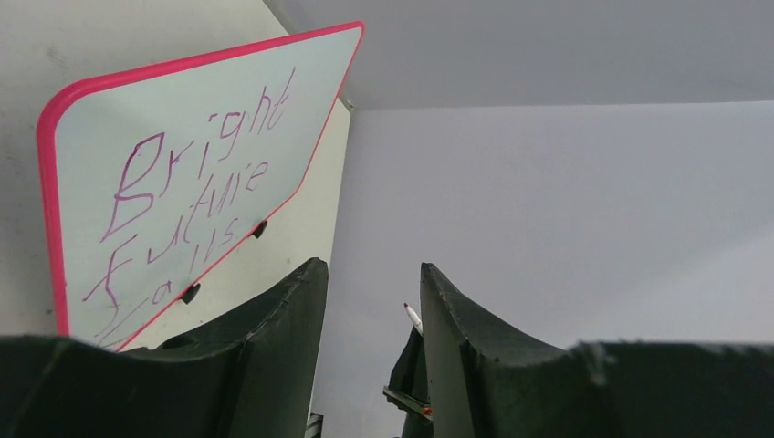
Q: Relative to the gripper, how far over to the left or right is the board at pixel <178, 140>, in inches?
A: Roughly 5.7 inches left for the board at pixel <178, 140>.
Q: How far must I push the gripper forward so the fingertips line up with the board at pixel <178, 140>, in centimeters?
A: 14.3 centimeters forward.
